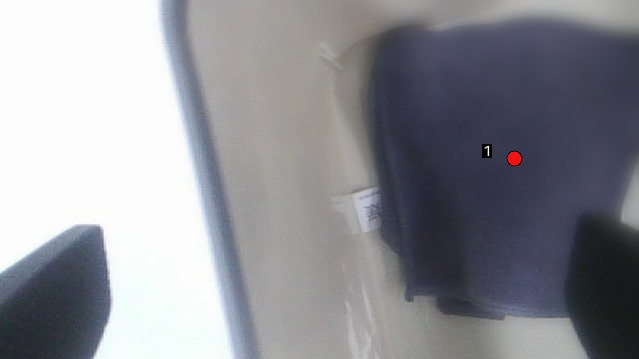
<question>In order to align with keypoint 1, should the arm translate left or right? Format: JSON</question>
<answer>{"result": "right"}</answer>
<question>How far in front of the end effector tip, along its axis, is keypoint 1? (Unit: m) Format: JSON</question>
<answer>{"result_m": 0.199}</answer>
